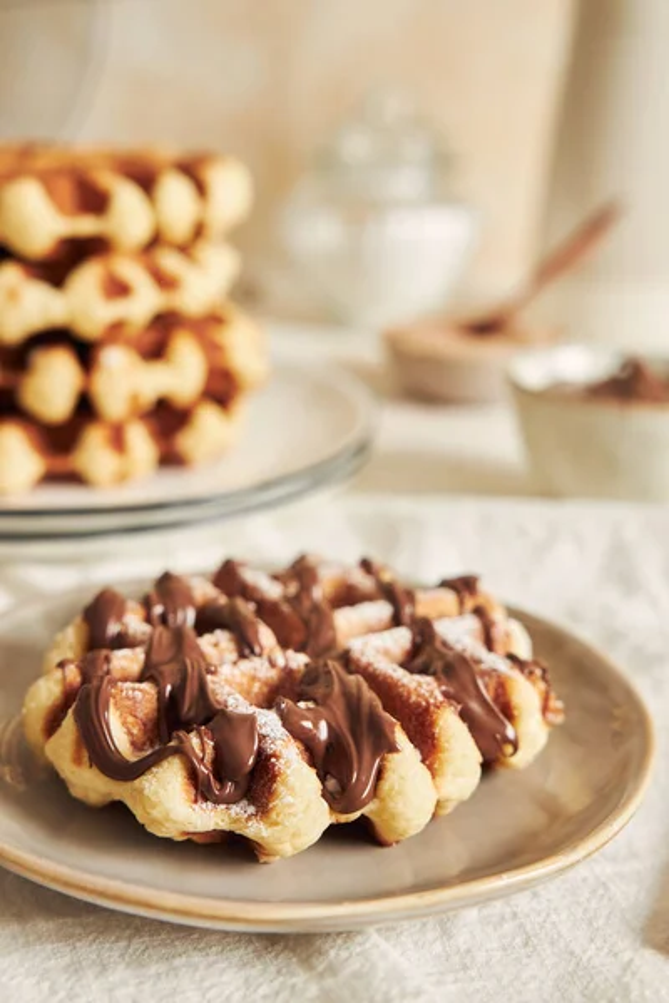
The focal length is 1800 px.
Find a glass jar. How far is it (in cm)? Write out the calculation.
Pixel: (380, 219)
Edge pixels: (380, 94), (380, 326)
Span in pixels = 326 - 94 = 232 px
Real span: about 11.1 cm
Distance from the camera = focal length * real span / span in pixels = 1800 * 11.1 / 232 = 86.1 cm
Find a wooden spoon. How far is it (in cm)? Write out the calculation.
Pixel: (549, 269)
Edge pixels: (467, 333), (621, 206)
Span in pixels = sqrt((621 - 467)^2 + (333 - 206)^2) = 200 px
Real span: about 8.4 cm
Distance from the camera = focal length * real span / span in pixels = 1800 * 8.4 / 200 = 75.6 cm
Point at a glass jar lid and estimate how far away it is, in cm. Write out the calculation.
Pixel: (385, 152)
Edge pixels: (318, 152), (449, 157)
Span in pixels = sqrt((449 - 318)^2 + (157 - 152)^2) = 131 px
Real span: about 6.4 cm
Distance from the camera = focal length * real span / span in pixels = 1800 * 6.4 / 131 = 87.9 cm
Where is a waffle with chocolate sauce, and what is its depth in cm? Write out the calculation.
Pixel: (290, 702)
Edge pixels: (24, 712), (551, 692)
Span in pixels = sqrt((551 - 24)^2 + (712 - 692)^2) = 527 px
Real span: about 13.2 cm
Distance from the camera = focal length * real span / span in pixels = 1800 * 13.2 / 527 = 45.1 cm
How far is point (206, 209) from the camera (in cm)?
62.2
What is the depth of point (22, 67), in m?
0.948
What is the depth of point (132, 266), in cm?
60.1
